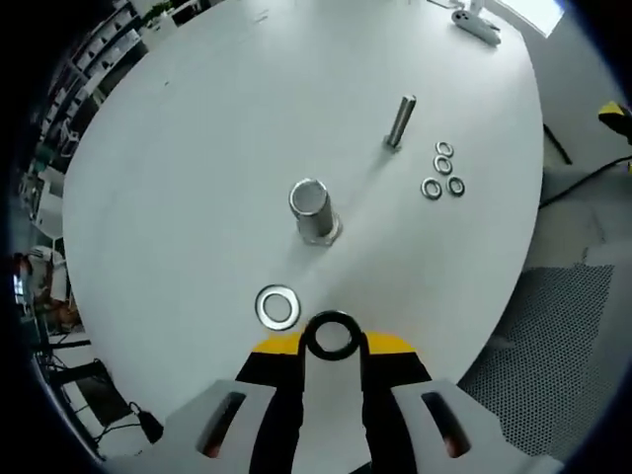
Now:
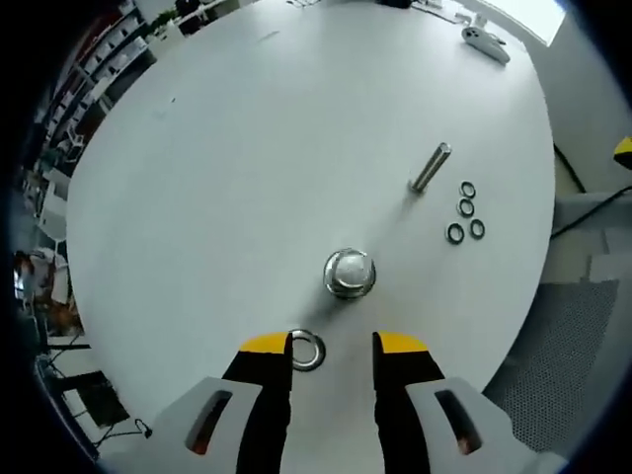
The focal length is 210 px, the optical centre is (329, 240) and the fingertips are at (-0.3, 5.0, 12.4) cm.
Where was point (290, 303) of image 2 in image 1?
[269, 266]
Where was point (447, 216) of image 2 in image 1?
[423, 173]
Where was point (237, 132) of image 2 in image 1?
[225, 109]
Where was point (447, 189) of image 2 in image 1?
[424, 147]
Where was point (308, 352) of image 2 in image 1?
[283, 309]
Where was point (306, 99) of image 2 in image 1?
[292, 74]
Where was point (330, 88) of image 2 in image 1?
[315, 63]
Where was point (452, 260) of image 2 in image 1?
[429, 215]
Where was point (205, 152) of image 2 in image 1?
[196, 129]
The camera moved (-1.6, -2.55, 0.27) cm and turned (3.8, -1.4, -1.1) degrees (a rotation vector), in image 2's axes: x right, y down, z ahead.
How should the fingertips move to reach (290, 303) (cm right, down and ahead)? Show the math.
Match in image 1: (269, 266)
Lens distortion: too large to triangulate
Depth ≈ 15.6 cm
Right of the camera ≈ -3.0 cm
Down from the camera ≈ 4.9 cm
From the fingertips = (right, down, depth) − fingertips = (-3.0, 4.9, 15.6) − (-0.3, 5.0, 12.4) = (-2.7, -0.1, 3.2) cm
Between the fingers? no
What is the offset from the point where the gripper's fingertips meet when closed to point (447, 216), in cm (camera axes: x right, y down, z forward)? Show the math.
Match in image 1: (423, 173)
Lens distortion: too large to triangulate
Depth ≈ 16.2 cm
Right of the camera ≈ 10.3 cm
Down from the camera ≈ -2.1 cm
From the fingertips = (right, down, depth) − fingertips = (10.3, -2.1, 16.2) − (-0.3, 5.0, 12.4) = (10.6, -7.1, 3.8) cm
Between the fingers? no
